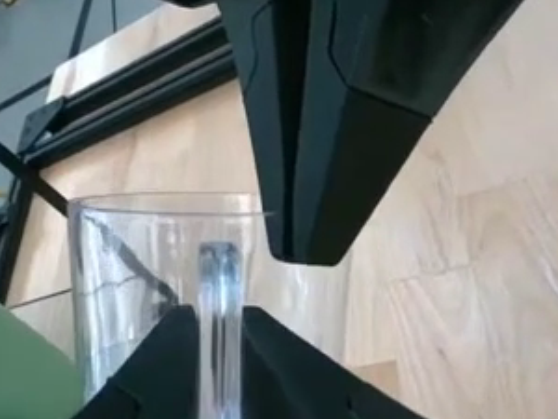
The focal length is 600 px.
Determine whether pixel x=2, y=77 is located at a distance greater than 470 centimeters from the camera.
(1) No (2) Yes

(1) No

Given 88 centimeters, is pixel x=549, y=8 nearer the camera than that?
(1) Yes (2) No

(1) Yes

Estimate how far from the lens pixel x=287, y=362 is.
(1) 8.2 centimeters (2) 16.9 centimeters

(1) 8.2 centimeters

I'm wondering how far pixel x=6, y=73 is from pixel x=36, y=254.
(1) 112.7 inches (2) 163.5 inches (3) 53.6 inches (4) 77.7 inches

(1) 112.7 inches

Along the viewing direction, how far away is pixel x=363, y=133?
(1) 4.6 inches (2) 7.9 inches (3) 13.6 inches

(1) 4.6 inches

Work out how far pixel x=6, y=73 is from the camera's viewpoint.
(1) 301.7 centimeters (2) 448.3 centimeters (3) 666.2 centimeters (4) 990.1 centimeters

(1) 301.7 centimeters

